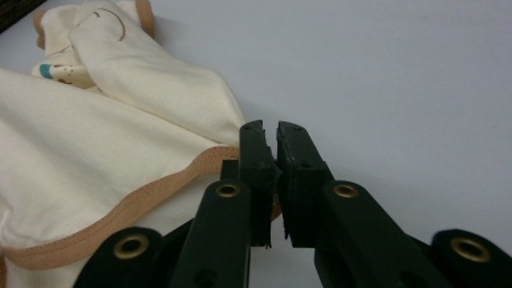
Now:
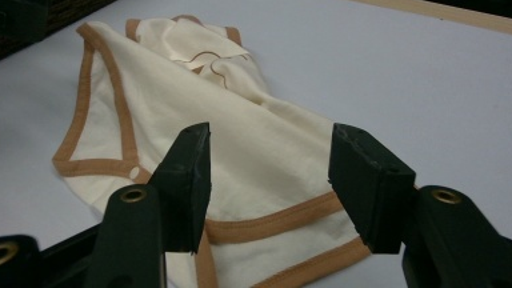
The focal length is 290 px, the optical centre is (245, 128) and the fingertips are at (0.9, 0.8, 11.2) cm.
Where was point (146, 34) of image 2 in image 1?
[50, 22]
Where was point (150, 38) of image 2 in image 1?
[55, 26]
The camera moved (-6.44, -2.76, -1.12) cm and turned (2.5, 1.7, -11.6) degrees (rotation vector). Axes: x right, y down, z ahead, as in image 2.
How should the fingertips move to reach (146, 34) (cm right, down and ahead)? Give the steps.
Match in image 1: (50, 22)
Lens distortion: small
With the camera's turn undone = (50, 22) rotated by (-2.5, -1.7, 11.6) degrees = (65, -4)
Shift in x = 65 − 146 = -81 px
Pixels from centre = 65 − 245 = -180 px
Depth = (focal length × move right − pixels from centre × move ahead) / shift = (290 × (-6.44) − (-180) × (-1.12)) / (-81) = (-1867.6 − 201.6) / (-81) = -2069.2 / (-81) = 25.5 cm
Right of the camera = (x − centre x) × depth / focal length = (146 − 245) × 25.5 / 290 = -8.7 cm
Down from the camera = (y − centre y) × depth / focal length = (34 − 128) × 25.5 / 290 = -8.3 cm
Offset = (right, down, depth) − fingertips = (-8.7, -8.3, 25.5) − (0.9, 0.8, 11.2) = (-9.6, -9.1, 14.3) cm
Is that point where the fingertips would close? no
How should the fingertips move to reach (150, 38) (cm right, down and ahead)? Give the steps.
Match in image 1: (55, 26)
Lens distortion: small
With the camera's turn undone = (55, 26) rotated by (-2.5, -1.7, 11.6) degrees = (69, 1)
Shift in x = 69 − 150 = -81 px
Pixels from centre = 69 − 245 = -176 px
Depth = (focal length × move right − pixels from centre × move ahead) / shift = (290 × (-6.44) − (-176) × (-1.12)) / (-81) = (-1867.6 − 197.12) / (-81) = -2064.72 / (-81) = 25.5 cm
Right of the camera = (x − centre x) × depth / focal length = (150 − 245) × 25.5 / 290 = -8.4 cm
Down from the camera = (y − centre y) × depth / focal length = (38 − 128) × 25.5 / 290 = -7.9 cm
Offset = (right, down, depth) − fingertips = (-8.4, -7.9, 25.5) − (0.9, 0.8, 11.2) = (-9.3, -8.7, 14.3) cm
Is that point where the fingertips would close? no
